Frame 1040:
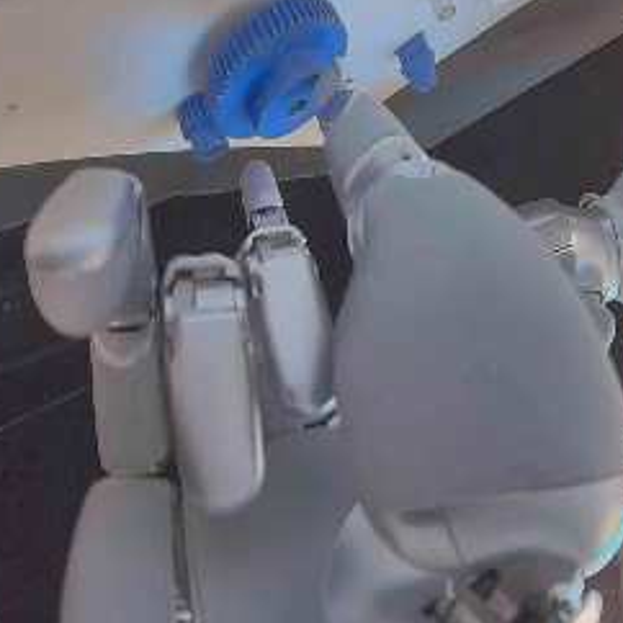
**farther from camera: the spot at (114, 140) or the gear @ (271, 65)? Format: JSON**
{"estimate": "spot at (114, 140)"}

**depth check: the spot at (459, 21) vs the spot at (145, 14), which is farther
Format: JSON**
{"estimate": "spot at (459, 21)"}

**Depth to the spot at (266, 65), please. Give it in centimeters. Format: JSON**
{"estimate_cm": 11.4}

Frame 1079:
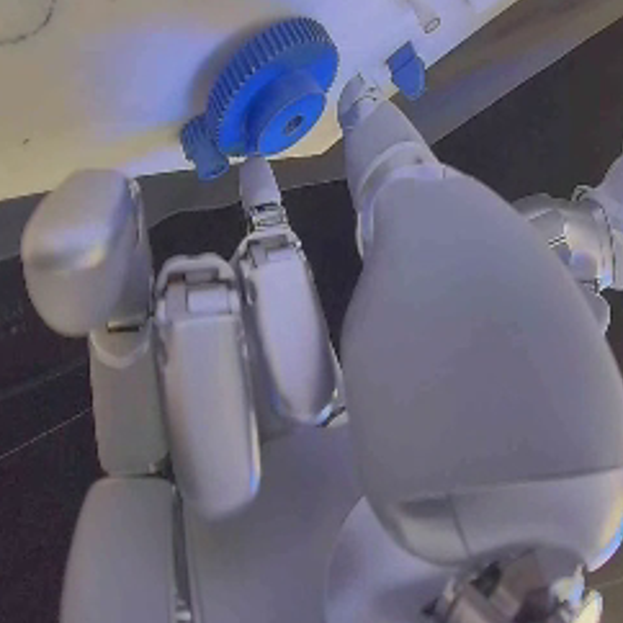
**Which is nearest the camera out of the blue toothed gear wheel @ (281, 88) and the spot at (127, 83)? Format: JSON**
{"estimate": "spot at (127, 83)"}

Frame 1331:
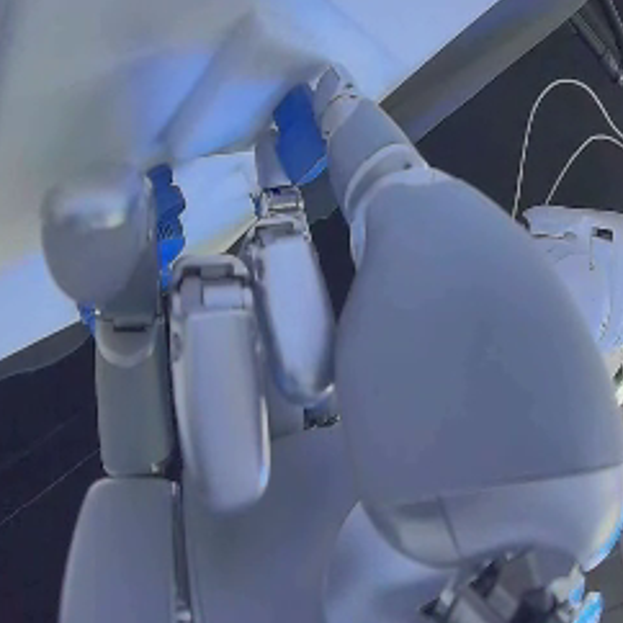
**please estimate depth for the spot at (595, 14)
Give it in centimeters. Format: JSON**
{"estimate_cm": 40.9}

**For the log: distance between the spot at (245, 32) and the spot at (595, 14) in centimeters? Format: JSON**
{"estimate_cm": 75.9}

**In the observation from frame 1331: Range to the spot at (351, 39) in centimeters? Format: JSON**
{"estimate_cm": 11.8}

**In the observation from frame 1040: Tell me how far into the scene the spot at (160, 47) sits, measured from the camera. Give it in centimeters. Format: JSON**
{"estimate_cm": 9.9}

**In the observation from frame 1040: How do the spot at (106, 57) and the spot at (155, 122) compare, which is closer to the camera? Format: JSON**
{"estimate": "spot at (106, 57)"}

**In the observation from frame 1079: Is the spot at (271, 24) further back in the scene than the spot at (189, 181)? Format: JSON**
{"estimate": false}

